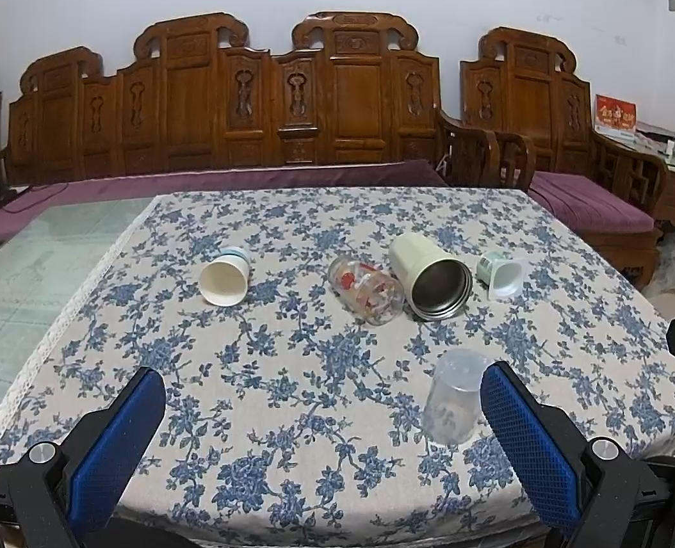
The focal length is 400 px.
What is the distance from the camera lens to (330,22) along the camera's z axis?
1361mm

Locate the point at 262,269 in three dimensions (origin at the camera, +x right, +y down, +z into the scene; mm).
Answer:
(-121, -7, 628)

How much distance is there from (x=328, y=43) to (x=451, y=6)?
22.45 inches

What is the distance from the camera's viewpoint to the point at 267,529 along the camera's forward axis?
11.38 inches

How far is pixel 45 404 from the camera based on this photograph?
35.3 centimetres

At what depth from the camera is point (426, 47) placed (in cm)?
144.4

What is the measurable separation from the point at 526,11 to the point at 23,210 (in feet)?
7.595

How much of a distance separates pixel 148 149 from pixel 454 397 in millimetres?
1614

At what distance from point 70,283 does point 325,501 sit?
1.863ft

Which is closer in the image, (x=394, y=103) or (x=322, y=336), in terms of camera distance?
(x=322, y=336)

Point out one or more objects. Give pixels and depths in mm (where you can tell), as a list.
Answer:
- clear plastic cup [451, 397]
- carved wooden sofa [223, 111]: 1469 mm
- floral tablecloth [300, 399]: 400 mm
- cream steel-lined tumbler [431, 275]
- small white-green cup [501, 275]: 550 mm
- white paper cup [226, 277]: 530 mm

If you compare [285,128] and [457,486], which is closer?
[457,486]

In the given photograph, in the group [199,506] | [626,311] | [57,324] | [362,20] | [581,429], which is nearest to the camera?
[199,506]

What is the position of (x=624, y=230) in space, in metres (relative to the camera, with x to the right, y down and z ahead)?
(1.002, -0.138, 1.105)

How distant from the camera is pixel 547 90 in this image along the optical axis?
1.475m

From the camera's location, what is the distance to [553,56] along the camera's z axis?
1413 millimetres

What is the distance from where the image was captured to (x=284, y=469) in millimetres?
327

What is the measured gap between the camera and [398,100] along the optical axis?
1.492 meters
